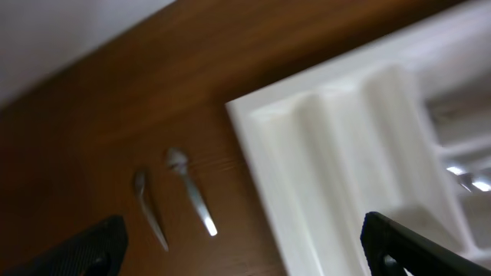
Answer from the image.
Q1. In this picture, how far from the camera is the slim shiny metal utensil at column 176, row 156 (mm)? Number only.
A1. 363

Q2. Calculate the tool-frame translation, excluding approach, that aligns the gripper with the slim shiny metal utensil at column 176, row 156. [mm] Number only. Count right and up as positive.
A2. [-101, -111]

